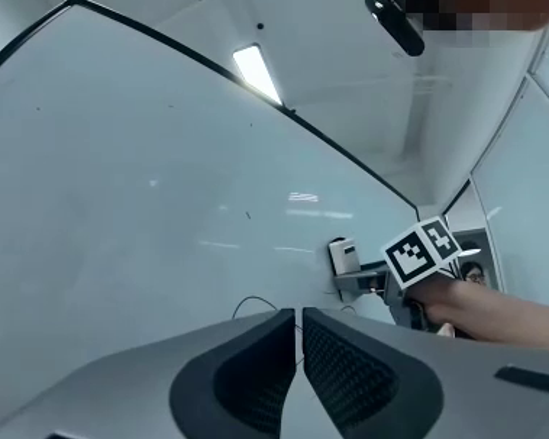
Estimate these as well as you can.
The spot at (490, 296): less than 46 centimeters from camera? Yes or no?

Yes

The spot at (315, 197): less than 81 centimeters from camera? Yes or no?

Yes

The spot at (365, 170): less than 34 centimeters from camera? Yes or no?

No

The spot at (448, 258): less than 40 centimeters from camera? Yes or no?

Yes

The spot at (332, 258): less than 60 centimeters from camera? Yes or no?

Yes

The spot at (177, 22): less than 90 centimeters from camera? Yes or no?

No

